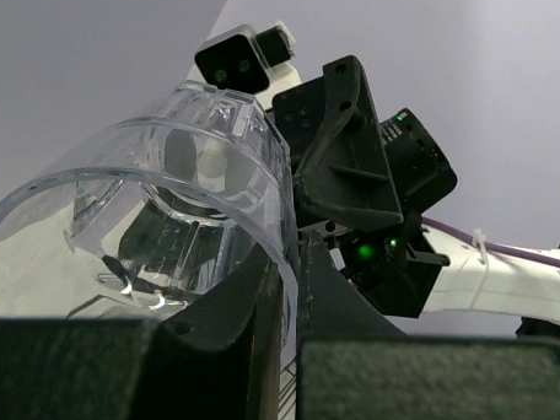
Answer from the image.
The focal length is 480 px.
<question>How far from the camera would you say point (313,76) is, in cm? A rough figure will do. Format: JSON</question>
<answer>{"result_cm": 87}</answer>
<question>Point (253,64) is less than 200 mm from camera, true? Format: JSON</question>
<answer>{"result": false}</answer>
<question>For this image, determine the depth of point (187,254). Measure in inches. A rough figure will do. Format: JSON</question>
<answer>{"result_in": 7}</answer>
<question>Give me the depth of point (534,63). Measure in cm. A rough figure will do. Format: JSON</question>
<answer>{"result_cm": 72}</answer>
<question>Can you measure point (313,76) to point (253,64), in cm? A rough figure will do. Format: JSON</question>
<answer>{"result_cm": 57}</answer>
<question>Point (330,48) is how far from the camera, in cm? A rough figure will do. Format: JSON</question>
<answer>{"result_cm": 84}</answer>
